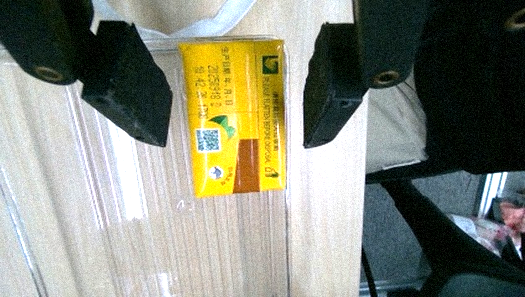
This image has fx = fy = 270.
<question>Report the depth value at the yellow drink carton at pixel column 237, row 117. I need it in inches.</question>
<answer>Its depth is about 4.2 inches.</answer>
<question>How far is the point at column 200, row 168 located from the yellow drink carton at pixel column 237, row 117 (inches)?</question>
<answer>It comes to 1.1 inches.</answer>
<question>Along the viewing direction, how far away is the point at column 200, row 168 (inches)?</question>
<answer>4.4 inches, roughly.</answer>
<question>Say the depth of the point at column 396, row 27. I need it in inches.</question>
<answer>Roughly 2.0 inches.</answer>
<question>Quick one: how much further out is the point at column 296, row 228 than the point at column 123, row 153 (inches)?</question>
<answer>Around 1.6 inches, I think.</answer>
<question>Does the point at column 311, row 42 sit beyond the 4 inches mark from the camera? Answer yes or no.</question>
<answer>yes</answer>
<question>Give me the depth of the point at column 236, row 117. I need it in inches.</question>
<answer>Approximately 4.2 inches.</answer>
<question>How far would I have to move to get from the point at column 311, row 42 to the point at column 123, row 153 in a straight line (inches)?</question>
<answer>The distance is about 6.9 inches.</answer>
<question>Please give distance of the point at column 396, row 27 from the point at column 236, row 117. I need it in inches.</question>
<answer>2.7 inches or so.</answer>
